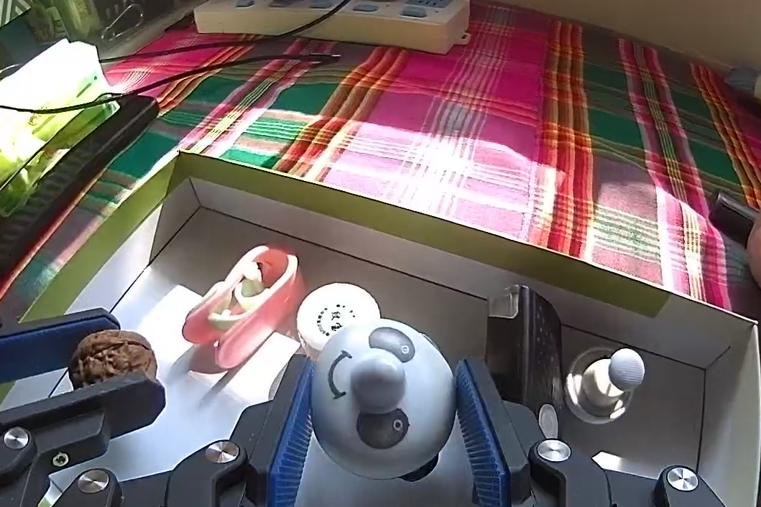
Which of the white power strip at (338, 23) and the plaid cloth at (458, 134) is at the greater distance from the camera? The white power strip is the farther one.
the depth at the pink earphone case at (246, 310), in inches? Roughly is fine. It's about 6 in away.
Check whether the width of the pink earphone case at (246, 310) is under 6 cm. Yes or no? Yes
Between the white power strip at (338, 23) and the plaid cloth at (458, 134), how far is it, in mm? ~162 mm
